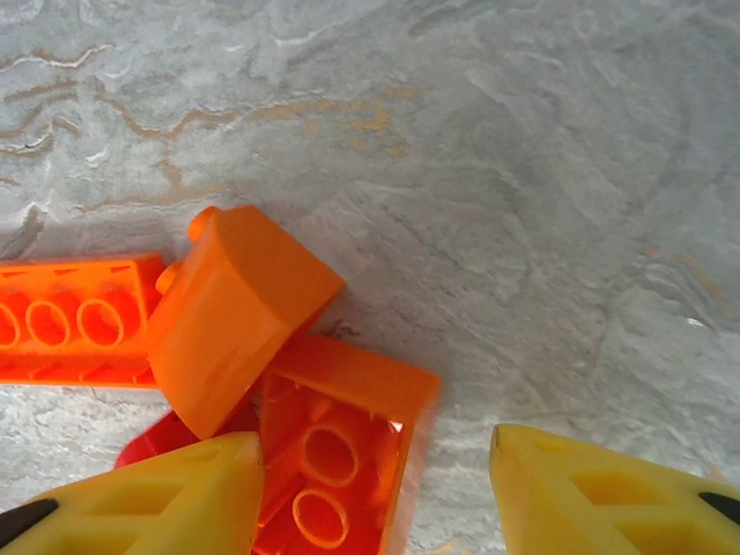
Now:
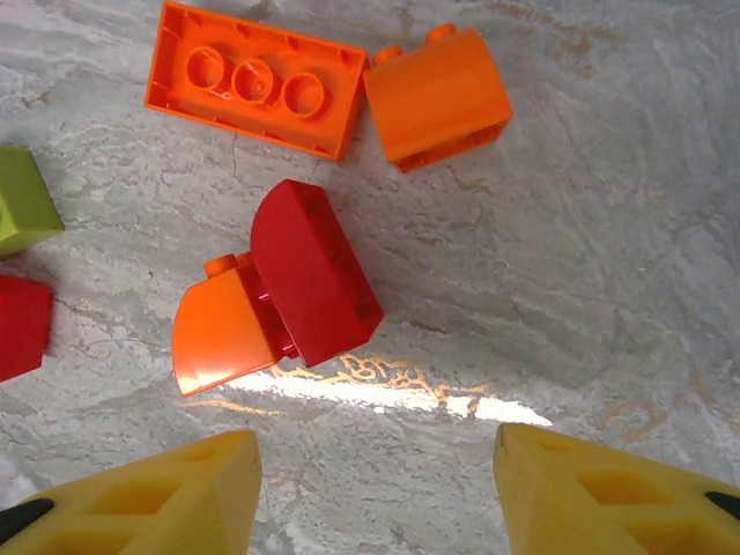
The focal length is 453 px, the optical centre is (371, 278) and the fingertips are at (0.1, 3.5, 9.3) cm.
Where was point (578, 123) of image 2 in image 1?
[419, 214]
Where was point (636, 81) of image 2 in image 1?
[468, 135]
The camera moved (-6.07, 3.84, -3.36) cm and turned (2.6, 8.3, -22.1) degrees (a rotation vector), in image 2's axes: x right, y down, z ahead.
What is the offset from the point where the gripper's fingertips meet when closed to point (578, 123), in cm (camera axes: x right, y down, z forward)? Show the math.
Same point in image 1: (419, 214)
Lens distortion: small
Corrected for the turn = (419, 214) rotated by (-2.6, -8.3, 22.1) degrees = (371, 245)
Disparity in x = 371 - 578 = -207 px
Pixels from centre = 371 - 371 = 0 px
Depth = (focal length * move right - pixels from centre * move ahead) / disparity = (453 * (-6.07) - 0 * (-3.36)) / (-207) = (-2749.71 - 0) / (-207) = -2749.71 / (-207) = 13.3 cm
Right of the camera = (x - centre x) * depth / focal length = (578 - 371) * 13.3 / 453 = 6.1 cm
Down from the camera = (y - centre y) * depth / focal length = (123 - 278) * 13.3 / 453 = -4.6 cm
Offset = (right, down, depth) - fingertips = (6.1, -4.6, 13.3) - (0.1, 3.5, 9.3) = (6.0, -8.1, 4.0) cm
Between the fingers? no
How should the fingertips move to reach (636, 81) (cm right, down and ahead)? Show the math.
Same point in image 1: (468, 135)
Lens distortion: small
Corrected for the turn = (468, 135) rotated by (-2.6, -8.3, 22.1) degrees = (443, 193)
Disparity in x = 443 - 636 = -193 px
Pixels from centre = 443 - 371 = 72 px
Depth = (focal length * move right - pixels from centre * move ahead) / disparity = (453 * (-6.07) - 72 * (-3.36)) / (-193) = (-2749.71 - (-241.92)) / (-193) = -2507.79 / (-193) = 13.0 cm
Right of the camera = (x - centre x) * depth / focal length = (636 - 371) * 13.0 / 453 = 7.6 cm
Down from the camera = (y - centre y) * depth / focal length = (81 - 278) * 13.0 / 453 = -5.7 cm
Offset = (right, down, depth) - fingertips = (7.6, -5.7, 13.0) - (0.1, 3.5, 9.3) = (7.5, -9.2, 3.7) cm
Between the fingers? no
